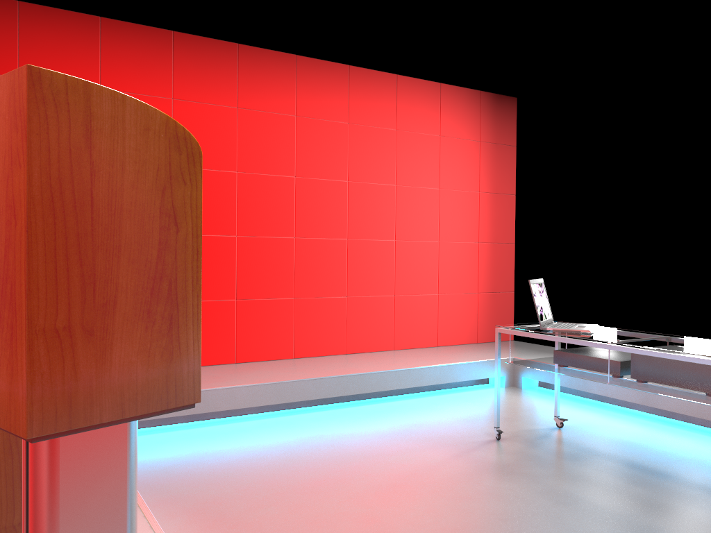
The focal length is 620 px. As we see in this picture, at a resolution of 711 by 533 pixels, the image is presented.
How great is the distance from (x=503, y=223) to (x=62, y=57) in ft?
13.7

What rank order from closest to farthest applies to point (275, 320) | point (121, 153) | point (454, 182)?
point (121, 153), point (275, 320), point (454, 182)

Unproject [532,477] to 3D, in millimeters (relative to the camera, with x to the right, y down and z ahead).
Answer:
(890, 1057, 3088)

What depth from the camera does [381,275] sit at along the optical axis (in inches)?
217

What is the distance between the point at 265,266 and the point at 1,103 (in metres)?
4.26

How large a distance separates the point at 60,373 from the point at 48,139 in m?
0.26

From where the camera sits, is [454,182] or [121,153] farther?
[454,182]

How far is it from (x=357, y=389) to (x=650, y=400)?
6.57ft

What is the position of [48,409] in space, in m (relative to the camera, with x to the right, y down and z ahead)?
(-0.34, 0.16, 0.68)

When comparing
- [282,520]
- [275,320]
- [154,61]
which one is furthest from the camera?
[275,320]

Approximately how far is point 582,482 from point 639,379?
583mm

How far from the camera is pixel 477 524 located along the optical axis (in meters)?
2.53

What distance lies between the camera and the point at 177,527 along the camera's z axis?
247 centimetres

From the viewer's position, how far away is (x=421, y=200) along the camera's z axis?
572 centimetres

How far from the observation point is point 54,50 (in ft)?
13.6

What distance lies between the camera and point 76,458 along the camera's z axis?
0.78 meters

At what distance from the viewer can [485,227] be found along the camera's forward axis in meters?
6.13

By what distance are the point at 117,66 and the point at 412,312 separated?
3172 mm

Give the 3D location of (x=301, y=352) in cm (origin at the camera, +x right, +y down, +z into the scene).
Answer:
(-45, 72, 512)

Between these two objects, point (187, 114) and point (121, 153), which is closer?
point (121, 153)

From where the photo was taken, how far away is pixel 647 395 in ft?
13.8

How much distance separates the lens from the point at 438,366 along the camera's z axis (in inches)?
191

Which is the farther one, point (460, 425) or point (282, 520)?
point (460, 425)
